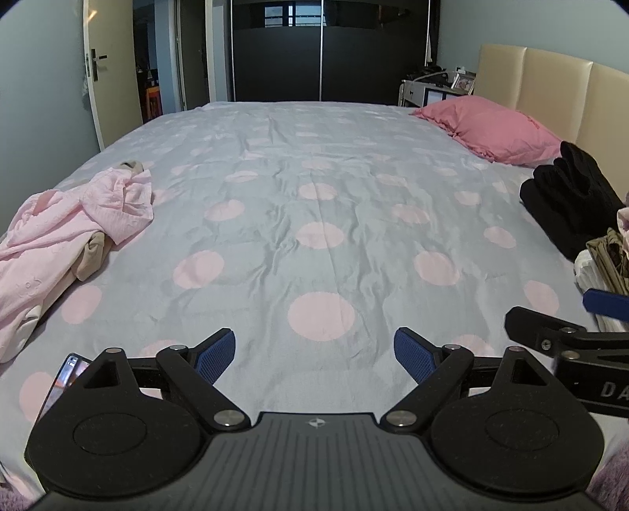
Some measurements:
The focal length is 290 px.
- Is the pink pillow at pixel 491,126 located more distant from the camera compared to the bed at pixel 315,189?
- Yes
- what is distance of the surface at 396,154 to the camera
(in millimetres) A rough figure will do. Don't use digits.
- Seven hundred fifty-five millimetres
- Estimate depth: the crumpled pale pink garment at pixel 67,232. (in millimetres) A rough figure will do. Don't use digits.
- Three hundred twenty-four millimetres
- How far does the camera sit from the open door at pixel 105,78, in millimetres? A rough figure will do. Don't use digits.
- One thousand four hundred nine millimetres
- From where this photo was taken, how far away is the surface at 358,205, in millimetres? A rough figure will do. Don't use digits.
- Five hundred seventeen millimetres
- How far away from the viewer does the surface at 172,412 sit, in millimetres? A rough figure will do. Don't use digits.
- Fifty-eight millimetres
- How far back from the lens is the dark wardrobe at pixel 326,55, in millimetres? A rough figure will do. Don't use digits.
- One thousand nine hundred seventy millimetres
